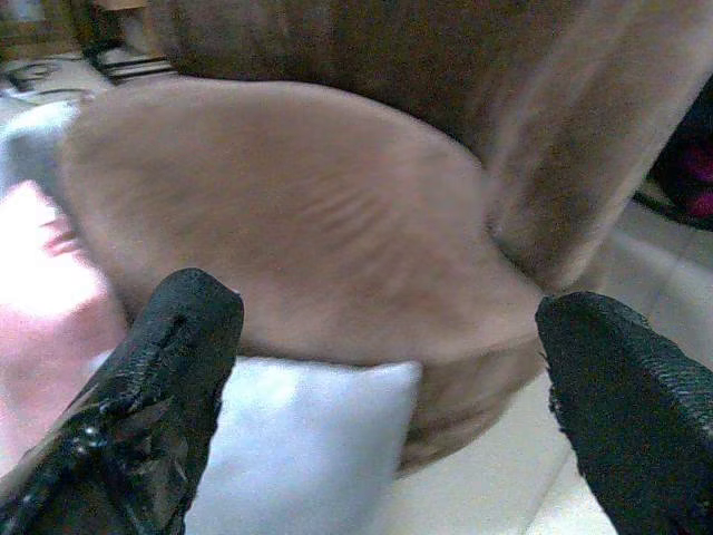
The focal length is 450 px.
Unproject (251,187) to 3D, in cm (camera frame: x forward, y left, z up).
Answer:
(49.0, 11.2, 8.2)

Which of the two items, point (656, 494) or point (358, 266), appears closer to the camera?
point (656, 494)

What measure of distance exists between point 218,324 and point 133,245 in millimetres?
421

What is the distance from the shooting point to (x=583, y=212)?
404 millimetres

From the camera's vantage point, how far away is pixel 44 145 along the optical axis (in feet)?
2.098

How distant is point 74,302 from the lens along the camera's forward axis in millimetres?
421

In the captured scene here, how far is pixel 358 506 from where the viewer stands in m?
0.369

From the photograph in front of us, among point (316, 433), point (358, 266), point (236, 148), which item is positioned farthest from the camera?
point (236, 148)

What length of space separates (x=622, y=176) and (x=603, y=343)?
35.8 cm

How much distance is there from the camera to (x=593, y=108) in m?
0.380

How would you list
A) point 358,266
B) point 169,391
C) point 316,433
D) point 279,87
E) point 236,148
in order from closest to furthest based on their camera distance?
point 169,391 < point 316,433 < point 358,266 < point 236,148 < point 279,87

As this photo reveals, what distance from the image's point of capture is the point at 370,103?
772 mm

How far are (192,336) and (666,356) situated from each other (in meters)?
0.074

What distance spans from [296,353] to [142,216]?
22.6cm

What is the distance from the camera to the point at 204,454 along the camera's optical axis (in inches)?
3.12

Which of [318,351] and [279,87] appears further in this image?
[279,87]

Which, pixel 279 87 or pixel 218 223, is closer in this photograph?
pixel 218 223

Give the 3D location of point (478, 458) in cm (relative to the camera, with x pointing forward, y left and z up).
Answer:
(69.8, -18.9, -29.9)

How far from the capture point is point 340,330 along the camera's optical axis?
0.398 metres

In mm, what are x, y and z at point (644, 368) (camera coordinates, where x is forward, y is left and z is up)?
(68, -43, -16)

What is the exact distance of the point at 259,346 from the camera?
0.400 metres

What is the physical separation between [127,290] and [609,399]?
45.0cm

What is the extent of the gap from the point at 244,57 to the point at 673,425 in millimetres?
876
